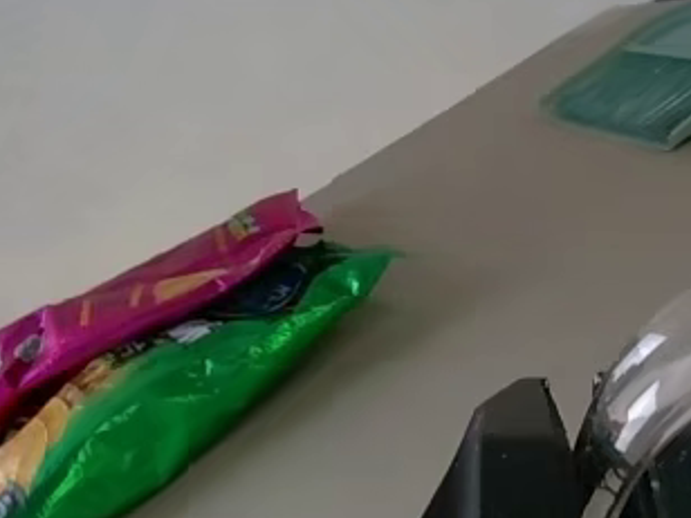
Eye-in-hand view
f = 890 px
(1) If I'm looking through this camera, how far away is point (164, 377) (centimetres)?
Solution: 35.9 cm
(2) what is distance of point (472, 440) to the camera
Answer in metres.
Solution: 0.075 m
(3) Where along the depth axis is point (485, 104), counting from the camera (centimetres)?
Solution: 64.0 cm
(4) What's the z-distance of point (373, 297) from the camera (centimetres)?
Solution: 41.5 cm
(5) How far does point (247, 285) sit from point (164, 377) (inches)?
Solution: 2.9 in
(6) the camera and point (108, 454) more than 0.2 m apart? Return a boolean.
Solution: true
